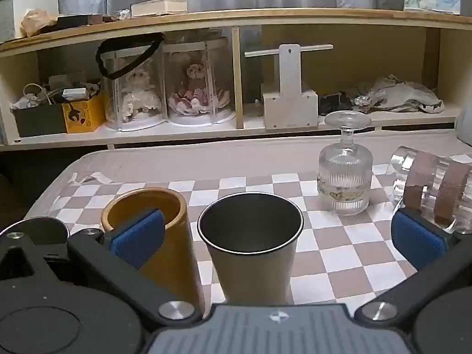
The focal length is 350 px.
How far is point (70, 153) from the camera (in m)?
0.850
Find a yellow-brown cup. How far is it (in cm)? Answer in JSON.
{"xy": [172, 266], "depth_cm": 24.4}
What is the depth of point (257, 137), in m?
0.840
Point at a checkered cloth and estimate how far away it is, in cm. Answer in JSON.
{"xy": [346, 260], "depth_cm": 35.7}
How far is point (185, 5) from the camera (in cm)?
84.1
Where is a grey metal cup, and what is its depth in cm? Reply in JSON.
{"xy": [249, 231], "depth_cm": 30.4}
